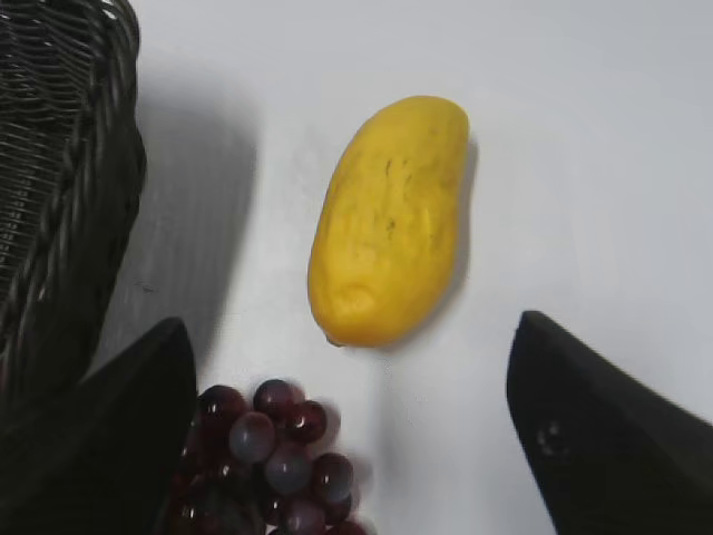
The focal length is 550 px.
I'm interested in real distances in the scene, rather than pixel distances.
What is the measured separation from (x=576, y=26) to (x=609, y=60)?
24 millimetres

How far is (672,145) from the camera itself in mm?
260

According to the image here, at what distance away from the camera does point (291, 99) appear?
0.893ft

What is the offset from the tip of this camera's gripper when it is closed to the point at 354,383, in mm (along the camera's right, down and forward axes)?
(-1, 36, 123)

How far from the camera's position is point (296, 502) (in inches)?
8.06

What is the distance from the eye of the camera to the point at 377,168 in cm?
21.1

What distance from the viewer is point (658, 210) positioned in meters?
0.25

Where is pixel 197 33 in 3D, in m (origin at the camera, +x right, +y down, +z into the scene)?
(-0.083, -0.109, 0.282)

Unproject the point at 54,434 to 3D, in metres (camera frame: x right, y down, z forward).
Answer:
(-0.043, 0.026, 0.077)

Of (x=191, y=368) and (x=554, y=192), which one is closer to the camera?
(x=191, y=368)

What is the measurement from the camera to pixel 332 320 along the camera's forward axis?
0.666 feet

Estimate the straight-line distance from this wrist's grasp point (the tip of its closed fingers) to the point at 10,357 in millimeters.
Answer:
109

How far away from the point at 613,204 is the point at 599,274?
0.03 metres

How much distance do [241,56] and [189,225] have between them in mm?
91

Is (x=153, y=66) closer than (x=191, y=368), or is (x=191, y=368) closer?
(x=191, y=368)

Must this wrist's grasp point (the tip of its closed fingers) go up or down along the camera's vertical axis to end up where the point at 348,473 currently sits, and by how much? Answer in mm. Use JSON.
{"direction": "down", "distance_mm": 61}

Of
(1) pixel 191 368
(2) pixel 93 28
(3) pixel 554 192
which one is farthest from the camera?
(3) pixel 554 192

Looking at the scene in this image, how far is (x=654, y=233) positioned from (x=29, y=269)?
0.822 ft

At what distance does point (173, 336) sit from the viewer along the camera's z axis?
0.11 metres

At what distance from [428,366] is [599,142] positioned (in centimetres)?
13.4

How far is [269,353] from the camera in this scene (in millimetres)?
248

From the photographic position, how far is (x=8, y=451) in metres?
0.07

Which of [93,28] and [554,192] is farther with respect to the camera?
[554,192]

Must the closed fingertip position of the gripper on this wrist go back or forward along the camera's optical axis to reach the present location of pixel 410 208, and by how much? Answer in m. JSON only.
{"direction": "forward", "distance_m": 0.086}

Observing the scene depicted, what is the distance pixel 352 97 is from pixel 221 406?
0.513 ft

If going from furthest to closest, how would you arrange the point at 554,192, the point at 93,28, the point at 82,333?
1. the point at 554,192
2. the point at 82,333
3. the point at 93,28

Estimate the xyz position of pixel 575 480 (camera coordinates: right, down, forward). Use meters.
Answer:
(0.035, 0.038, 0.090)
